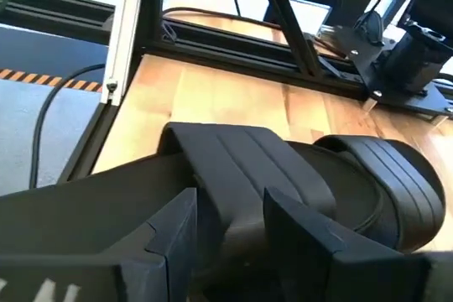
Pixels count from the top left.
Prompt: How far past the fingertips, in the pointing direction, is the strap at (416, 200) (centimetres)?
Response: 5.5 cm

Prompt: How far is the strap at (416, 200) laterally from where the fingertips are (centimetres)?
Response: 12.3 cm to the right

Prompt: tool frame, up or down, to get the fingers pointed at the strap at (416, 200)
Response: down

